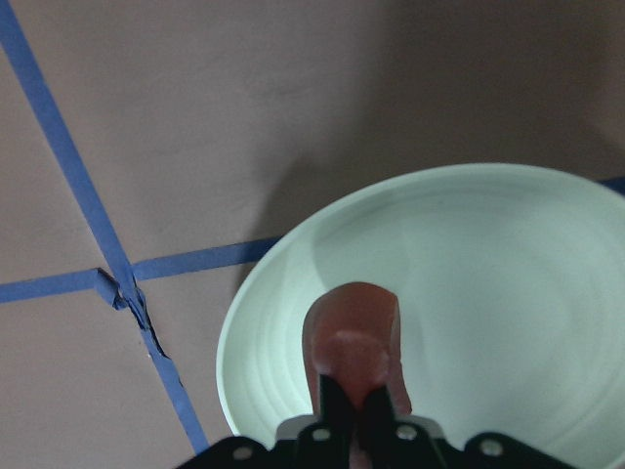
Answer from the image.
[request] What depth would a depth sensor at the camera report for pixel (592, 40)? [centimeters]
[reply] 17.0 cm.
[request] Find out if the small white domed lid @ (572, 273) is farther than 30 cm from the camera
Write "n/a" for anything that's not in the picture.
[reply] n/a
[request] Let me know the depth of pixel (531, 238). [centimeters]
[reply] 20.0 cm.
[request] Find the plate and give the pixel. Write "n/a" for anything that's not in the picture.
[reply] (489, 283)
